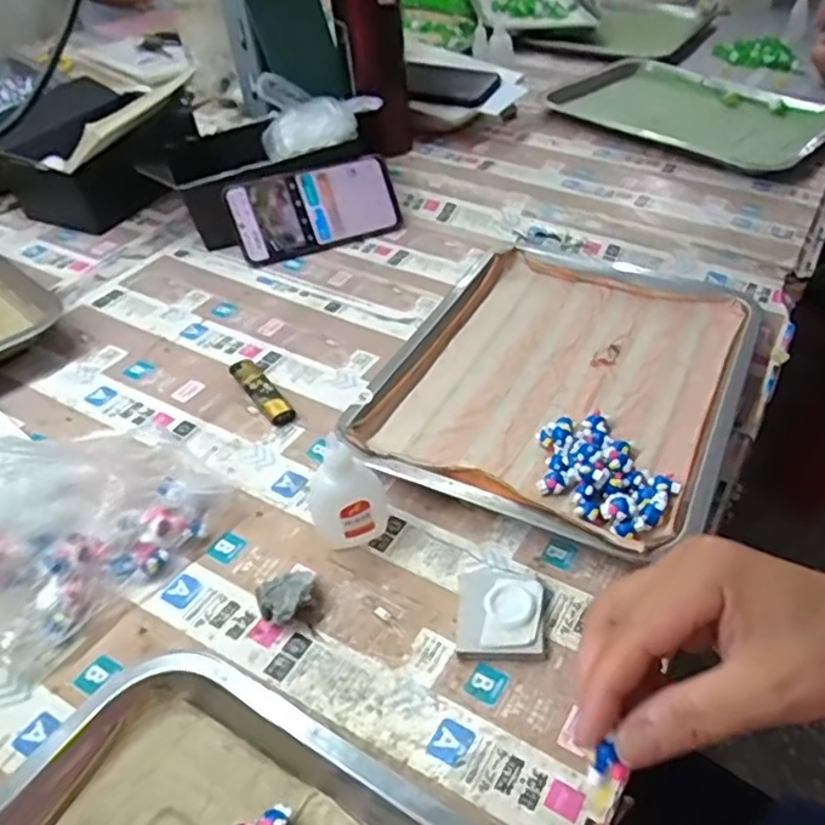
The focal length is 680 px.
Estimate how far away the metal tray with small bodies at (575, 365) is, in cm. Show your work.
Edge pixels: (346, 410), (703, 527)
True span across the line of sight ≈ 30.3 cm
Span in the image = √((703 − 346)² + (527 − 410)²) = 376 px
Distance from the camera = focal length × true span / span in the image = 680 × 30.3 / 376 = 54.8 cm
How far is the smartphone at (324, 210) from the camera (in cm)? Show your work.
Edge pixels: (235, 228), (394, 190)
True span across the line of sight ≈ 16.8 cm
Span in the image = √((394 − 235)² + (228 − 190)²) = 163 px
Distance from the camera = focal length × true span / span in the image = 680 × 16.8 / 163 = 70.1 cm
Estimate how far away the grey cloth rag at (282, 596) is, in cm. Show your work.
Edge pixels: (257, 605), (317, 578)
True span across the line of sight ≈ 3.9 cm
Span in the image = √((317 − 257)² + (605 − 578)²) = 66 px
Distance from the camera = focal length × true span / span in the image = 680 × 3.9 / 66 = 40.2 cm
